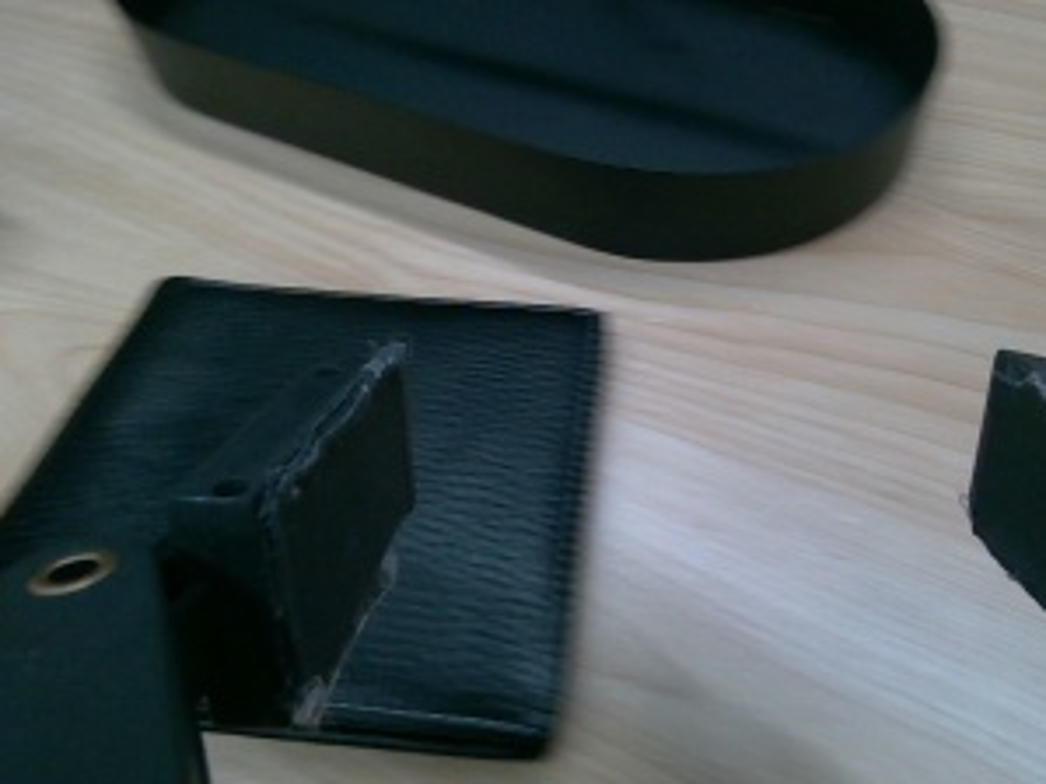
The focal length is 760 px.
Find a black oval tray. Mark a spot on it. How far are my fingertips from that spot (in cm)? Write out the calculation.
Where the fingertips would meet: pixel (688, 408), depth ≈ 11.2 cm
Black oval tray: pixel (652, 96), depth ≈ 25.8 cm
Forward = object depth - fingertip depth = 25.8 - 11.2 = 14.6 cm
Right of the fingertips ≈ -0.1 cm
Down from the fingertips ≈ -9.7 cm
Total distance = sqrt(forward^2 + right^2 + down^2) = sqrt(14.6^2 + (-0.1)^2 + (-9.7)^2) = 17.5 cm
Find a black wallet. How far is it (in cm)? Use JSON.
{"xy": [453, 670], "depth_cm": 13.8}
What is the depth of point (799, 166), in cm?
19.0
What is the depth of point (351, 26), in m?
0.292
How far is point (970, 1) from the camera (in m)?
0.305
